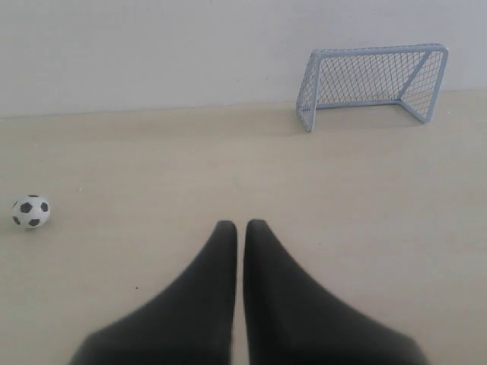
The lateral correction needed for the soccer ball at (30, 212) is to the left.
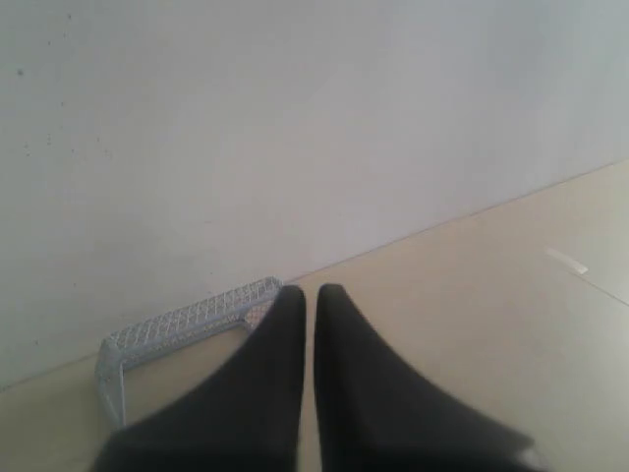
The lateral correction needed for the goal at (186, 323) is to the left.
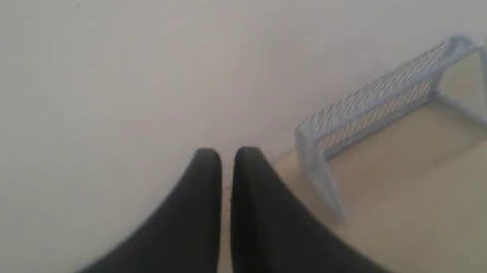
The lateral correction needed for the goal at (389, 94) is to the right.
